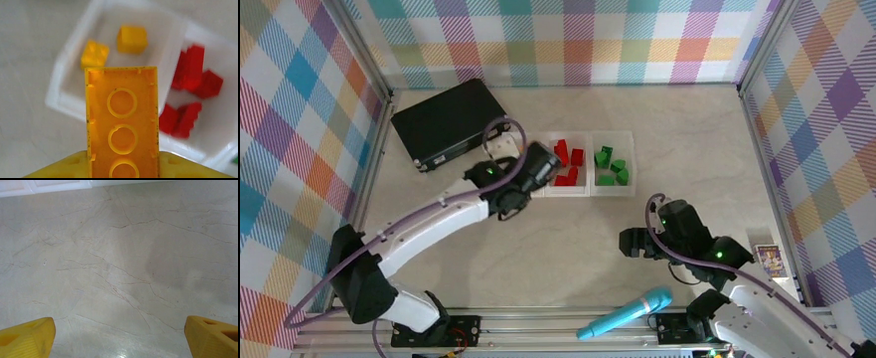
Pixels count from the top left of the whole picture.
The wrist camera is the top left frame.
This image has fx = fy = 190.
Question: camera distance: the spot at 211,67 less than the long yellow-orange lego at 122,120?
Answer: No

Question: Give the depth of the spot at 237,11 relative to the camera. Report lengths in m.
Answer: I'd estimate 0.415 m.

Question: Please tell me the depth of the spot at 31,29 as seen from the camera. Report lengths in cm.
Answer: Roughly 29.4 cm from the viewpoint.

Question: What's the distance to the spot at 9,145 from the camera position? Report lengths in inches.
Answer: Around 9.7 in.

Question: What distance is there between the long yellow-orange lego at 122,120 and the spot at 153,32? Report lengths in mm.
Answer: ~236 mm

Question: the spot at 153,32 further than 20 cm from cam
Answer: Yes

